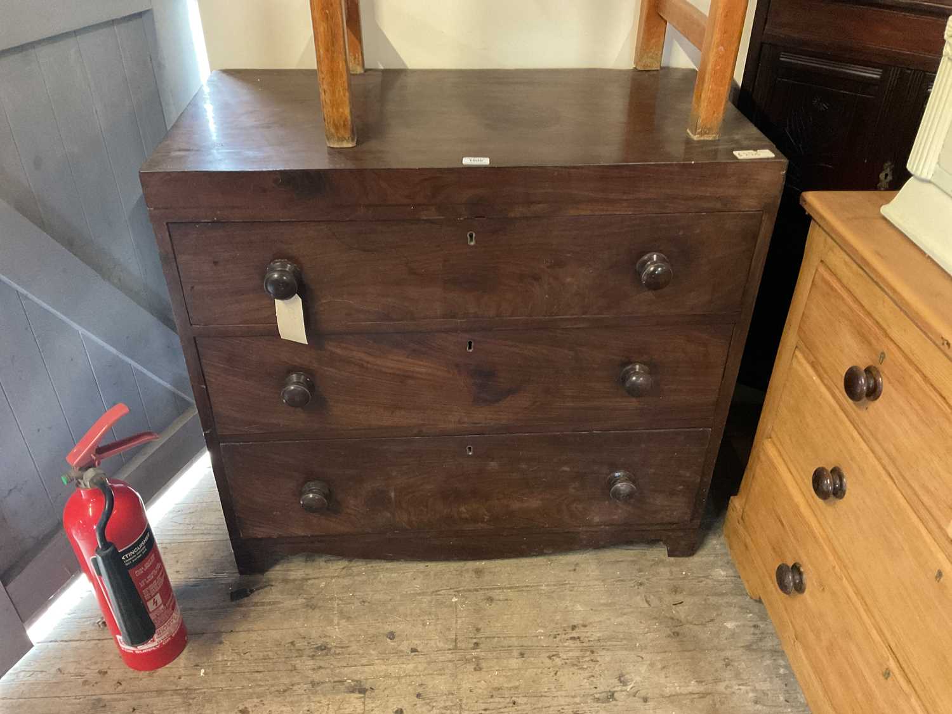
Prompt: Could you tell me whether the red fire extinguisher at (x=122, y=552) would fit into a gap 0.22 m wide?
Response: yes

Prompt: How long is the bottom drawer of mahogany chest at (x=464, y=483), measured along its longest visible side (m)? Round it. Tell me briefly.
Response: Maybe 0.9 m.

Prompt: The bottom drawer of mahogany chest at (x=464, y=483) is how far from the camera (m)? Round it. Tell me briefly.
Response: Estimated at 1.9 m.

